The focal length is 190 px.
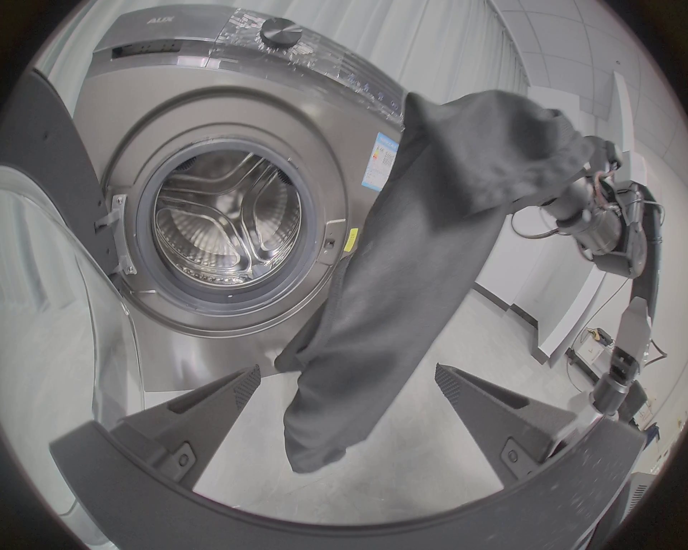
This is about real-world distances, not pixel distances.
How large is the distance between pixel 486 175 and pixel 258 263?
0.673m

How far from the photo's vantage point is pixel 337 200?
35.1 centimetres

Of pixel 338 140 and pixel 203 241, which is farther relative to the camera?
pixel 203 241

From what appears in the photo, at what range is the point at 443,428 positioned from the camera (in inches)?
19.68

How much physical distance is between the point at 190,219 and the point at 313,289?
0.423 m

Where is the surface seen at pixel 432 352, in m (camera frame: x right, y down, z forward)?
(0.462, 0.404, 0.862)

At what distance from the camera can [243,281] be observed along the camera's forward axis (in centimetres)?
42.1

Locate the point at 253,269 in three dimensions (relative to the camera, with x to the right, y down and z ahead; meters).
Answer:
(-0.301, -0.016, 0.589)

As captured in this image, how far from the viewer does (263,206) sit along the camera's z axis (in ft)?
1.811

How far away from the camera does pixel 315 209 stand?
13.24 inches

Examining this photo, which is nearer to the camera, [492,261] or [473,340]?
[473,340]

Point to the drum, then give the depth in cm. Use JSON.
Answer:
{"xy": [225, 214], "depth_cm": 49.4}

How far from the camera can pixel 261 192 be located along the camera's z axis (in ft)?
1.705

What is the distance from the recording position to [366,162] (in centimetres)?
32.8

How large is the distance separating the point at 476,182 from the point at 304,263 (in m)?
0.336

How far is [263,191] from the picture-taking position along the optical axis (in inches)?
20.71

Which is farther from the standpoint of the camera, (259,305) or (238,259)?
(238,259)

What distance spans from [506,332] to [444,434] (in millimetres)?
1402
